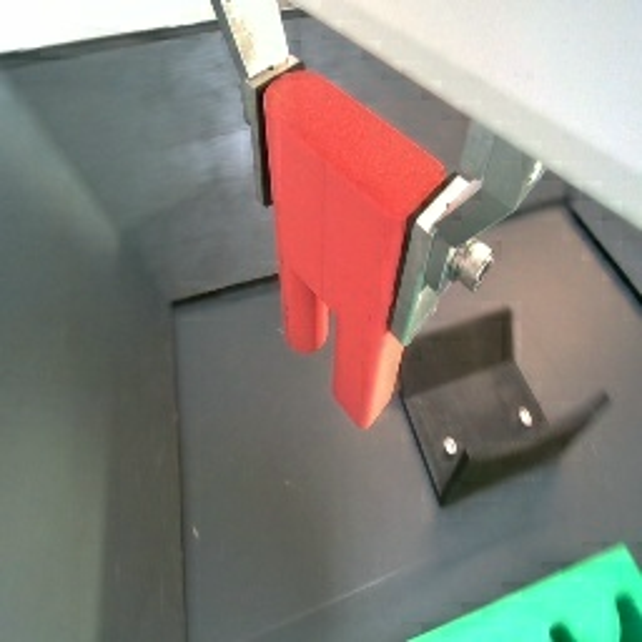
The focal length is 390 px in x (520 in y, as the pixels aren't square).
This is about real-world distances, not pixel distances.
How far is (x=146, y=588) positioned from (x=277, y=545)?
96 millimetres

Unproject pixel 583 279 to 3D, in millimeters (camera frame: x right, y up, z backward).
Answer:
(308, 38, -444)

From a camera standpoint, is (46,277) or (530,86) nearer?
(530,86)

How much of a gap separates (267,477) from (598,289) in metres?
0.394

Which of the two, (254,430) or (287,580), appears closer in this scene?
(287,580)

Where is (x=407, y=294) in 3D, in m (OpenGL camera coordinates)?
(0.030, 0.007, -0.126)

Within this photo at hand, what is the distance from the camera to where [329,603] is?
291 mm

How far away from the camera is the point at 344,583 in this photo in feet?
0.976

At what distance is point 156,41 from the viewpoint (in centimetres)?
39.8

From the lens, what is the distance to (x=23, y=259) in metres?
0.303

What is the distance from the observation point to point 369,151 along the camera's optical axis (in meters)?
0.123

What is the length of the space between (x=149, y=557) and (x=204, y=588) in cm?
4.6

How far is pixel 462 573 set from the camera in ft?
0.986

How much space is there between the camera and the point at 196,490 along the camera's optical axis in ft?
1.086

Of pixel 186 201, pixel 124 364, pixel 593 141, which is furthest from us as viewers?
pixel 186 201

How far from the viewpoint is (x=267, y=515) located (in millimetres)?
321

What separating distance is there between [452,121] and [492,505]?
325mm

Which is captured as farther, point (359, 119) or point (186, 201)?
point (186, 201)

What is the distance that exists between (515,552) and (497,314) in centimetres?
15.7

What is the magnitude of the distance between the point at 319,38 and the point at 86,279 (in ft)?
0.991

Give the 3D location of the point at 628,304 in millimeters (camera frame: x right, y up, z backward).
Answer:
(346, 15, -427)

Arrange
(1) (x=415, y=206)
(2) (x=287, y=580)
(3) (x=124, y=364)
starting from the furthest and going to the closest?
1. (3) (x=124, y=364)
2. (2) (x=287, y=580)
3. (1) (x=415, y=206)

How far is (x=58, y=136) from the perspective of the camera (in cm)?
38.3
